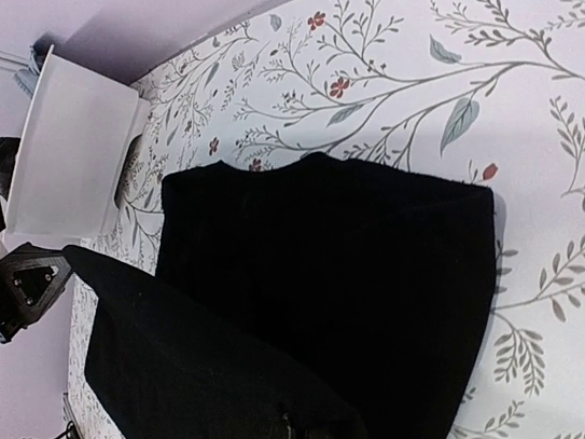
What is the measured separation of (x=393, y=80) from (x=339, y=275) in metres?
0.116

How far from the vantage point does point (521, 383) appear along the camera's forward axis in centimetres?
12.4

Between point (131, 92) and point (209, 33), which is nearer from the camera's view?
point (209, 33)

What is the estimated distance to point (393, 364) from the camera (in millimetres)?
158

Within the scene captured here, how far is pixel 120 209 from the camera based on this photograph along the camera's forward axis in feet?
1.675

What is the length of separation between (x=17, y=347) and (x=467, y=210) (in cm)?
90.7

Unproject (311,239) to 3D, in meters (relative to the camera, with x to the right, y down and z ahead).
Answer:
(0.011, 0.012, 0.211)

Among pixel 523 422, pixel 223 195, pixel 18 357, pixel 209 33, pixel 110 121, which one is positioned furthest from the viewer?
pixel 18 357

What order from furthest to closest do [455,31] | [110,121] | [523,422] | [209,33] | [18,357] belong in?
[18,357] > [110,121] > [209,33] > [455,31] > [523,422]

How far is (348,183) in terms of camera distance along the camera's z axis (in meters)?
0.201

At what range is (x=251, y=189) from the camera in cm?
25.9

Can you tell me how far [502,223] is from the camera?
145 mm

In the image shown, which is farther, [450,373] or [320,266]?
[320,266]

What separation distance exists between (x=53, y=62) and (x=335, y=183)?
1.328ft

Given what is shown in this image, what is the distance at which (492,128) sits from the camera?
0.154 metres

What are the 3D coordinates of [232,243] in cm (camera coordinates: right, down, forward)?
(-4.3, 1.7, 26.0)

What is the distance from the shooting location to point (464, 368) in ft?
0.461

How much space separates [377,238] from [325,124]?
9.2cm

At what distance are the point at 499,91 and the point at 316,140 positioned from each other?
121 millimetres

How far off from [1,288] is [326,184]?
0.990ft

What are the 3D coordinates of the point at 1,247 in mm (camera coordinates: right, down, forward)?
(-292, 26, 288)

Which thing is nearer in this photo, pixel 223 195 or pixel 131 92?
pixel 223 195

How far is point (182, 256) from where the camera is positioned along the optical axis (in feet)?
0.996
